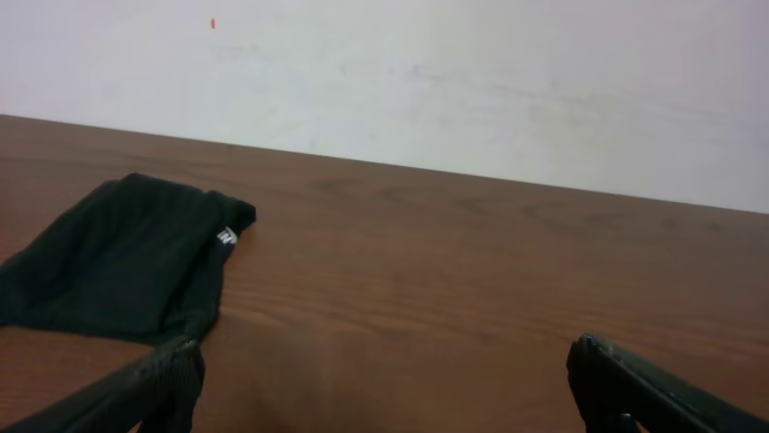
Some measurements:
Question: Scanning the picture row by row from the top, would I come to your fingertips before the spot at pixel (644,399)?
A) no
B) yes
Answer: B

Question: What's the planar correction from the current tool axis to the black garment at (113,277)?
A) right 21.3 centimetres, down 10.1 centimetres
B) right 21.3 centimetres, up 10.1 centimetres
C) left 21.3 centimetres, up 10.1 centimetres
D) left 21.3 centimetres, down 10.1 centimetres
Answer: D

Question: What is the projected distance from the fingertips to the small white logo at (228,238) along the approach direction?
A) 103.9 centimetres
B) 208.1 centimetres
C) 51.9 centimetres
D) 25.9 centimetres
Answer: D

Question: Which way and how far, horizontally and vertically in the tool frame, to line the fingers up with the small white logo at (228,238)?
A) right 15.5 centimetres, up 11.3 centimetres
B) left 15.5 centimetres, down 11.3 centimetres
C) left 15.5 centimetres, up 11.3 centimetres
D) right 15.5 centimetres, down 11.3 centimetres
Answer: B

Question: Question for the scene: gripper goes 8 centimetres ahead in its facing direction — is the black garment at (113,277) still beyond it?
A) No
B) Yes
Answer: B

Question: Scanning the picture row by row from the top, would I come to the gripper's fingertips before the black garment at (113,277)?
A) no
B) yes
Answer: A

